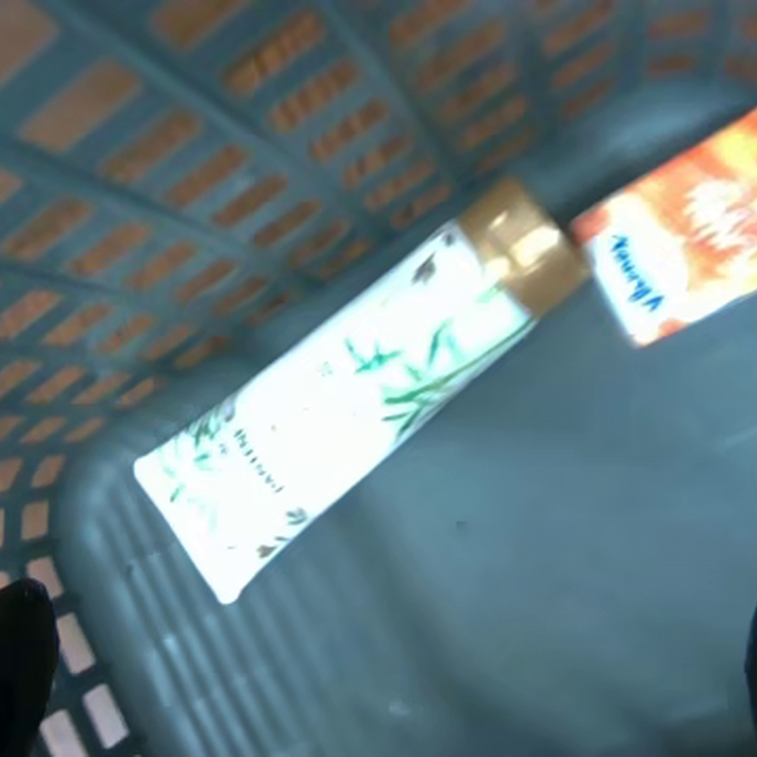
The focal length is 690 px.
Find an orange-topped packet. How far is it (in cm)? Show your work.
Position in the image: (732, 217)
Opposite edges: (671, 161), (750, 293)
Apparent size = sqrt((750 - 671)^2 + (293 - 161)^2) = 154 px
Real size: about 5.3 cm
Depth = focal length * real size / apparent size = 690 * 5.3 / 154 = 23.7 cm
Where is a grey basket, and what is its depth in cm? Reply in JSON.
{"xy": [64, 196], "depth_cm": 16.1}
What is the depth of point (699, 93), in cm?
24.2
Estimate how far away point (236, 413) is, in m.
0.26
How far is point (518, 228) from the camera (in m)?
0.23
